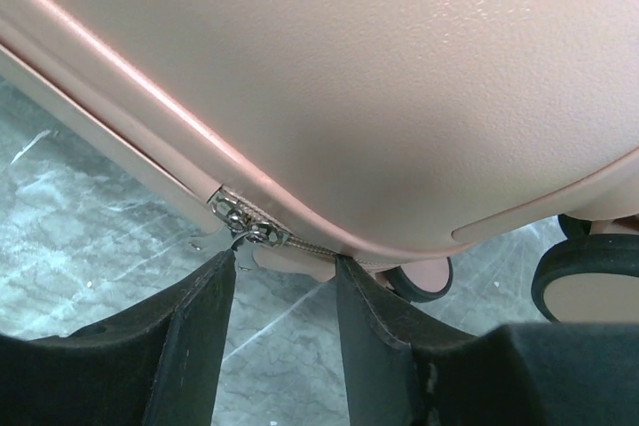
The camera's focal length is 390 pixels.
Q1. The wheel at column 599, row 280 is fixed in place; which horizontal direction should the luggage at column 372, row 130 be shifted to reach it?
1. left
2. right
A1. 2.

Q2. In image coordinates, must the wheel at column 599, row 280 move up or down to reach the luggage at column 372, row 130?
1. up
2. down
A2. 1.

